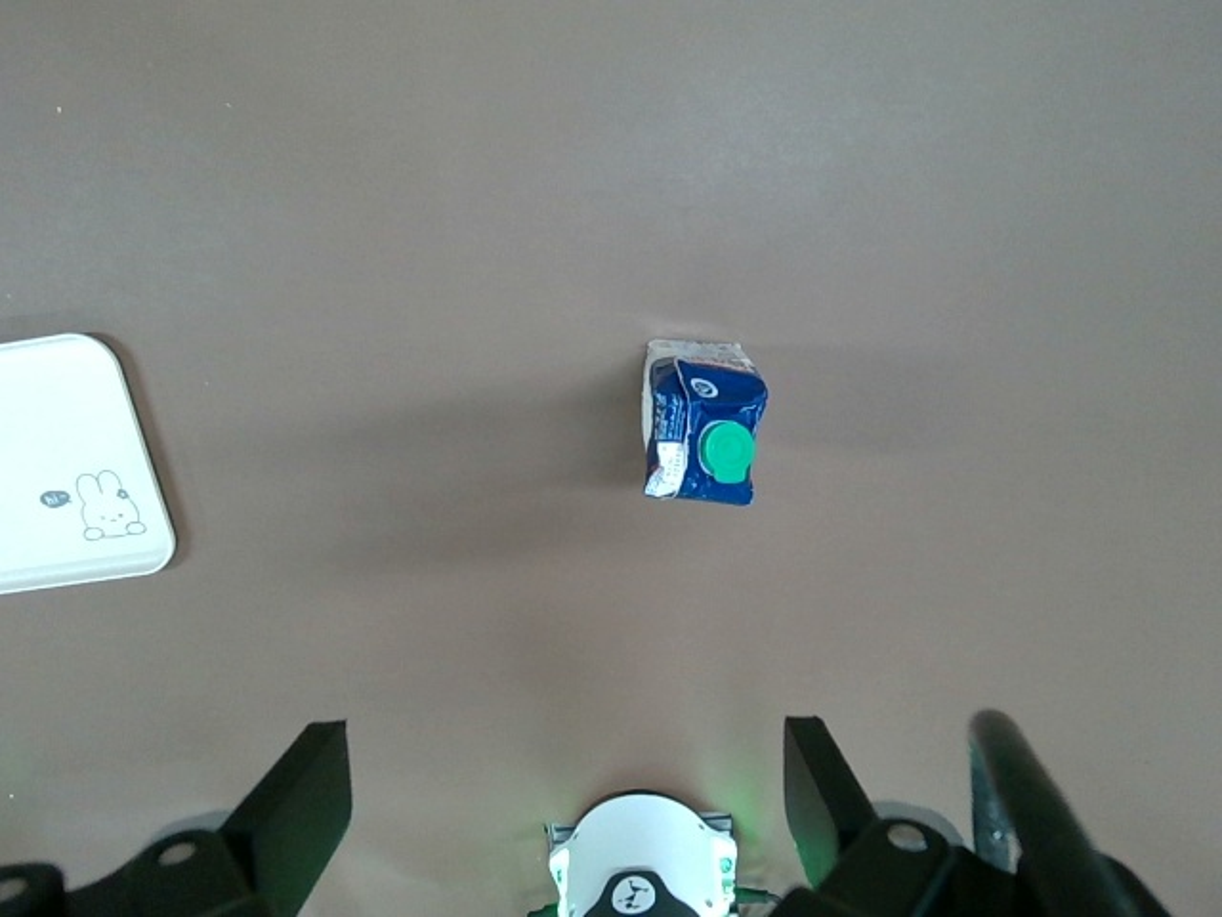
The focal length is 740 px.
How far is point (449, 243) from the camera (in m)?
0.59
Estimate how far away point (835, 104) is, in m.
0.56
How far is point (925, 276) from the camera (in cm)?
58.7
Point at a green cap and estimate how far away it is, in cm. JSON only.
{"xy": [728, 444], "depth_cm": 42.2}
